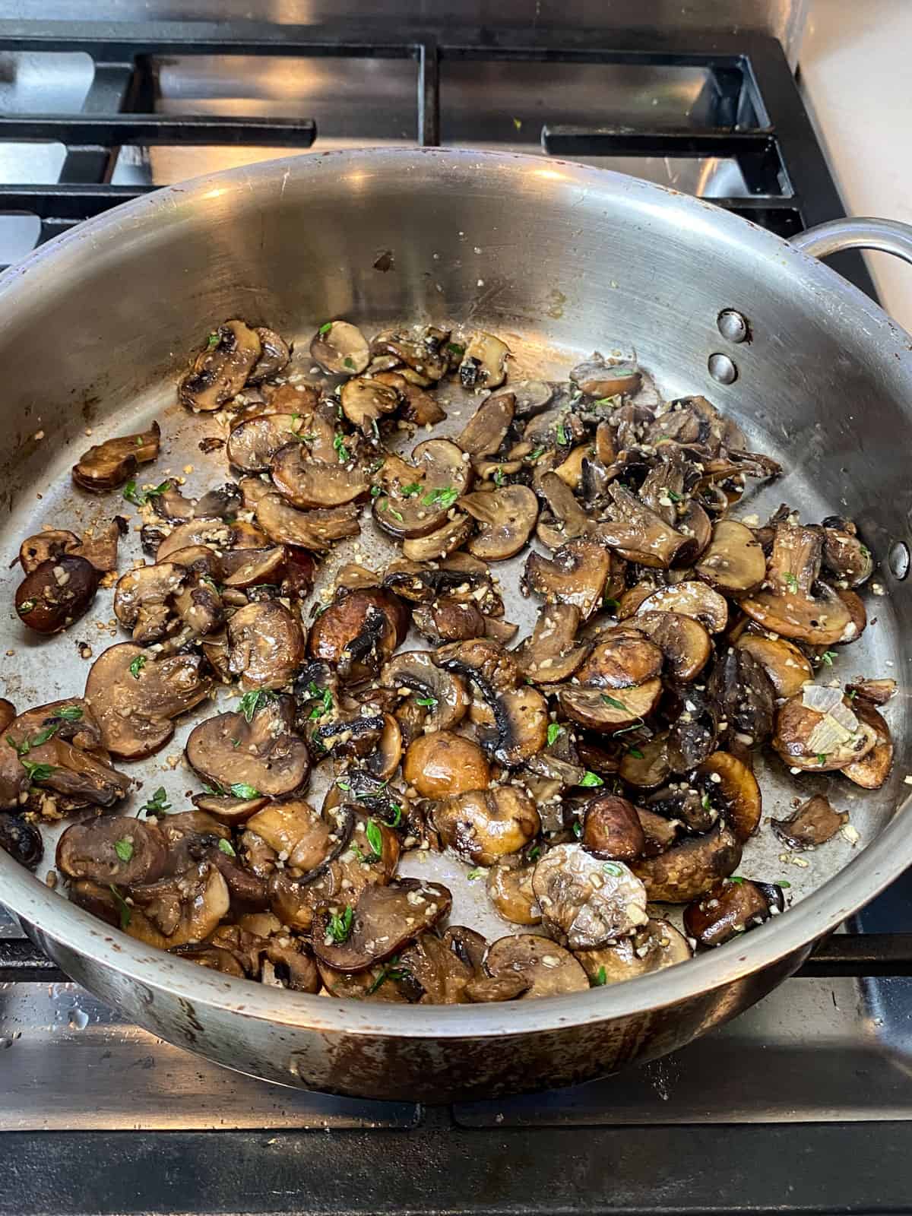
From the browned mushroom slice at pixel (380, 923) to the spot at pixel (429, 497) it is 16.5 cm.
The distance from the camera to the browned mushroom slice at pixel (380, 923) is 40.7 cm.
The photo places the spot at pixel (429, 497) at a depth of 51.5 cm.
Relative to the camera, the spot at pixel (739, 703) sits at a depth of 45.7 cm.
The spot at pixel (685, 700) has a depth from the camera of 45.6 cm.
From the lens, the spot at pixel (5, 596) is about 49.8 cm away.
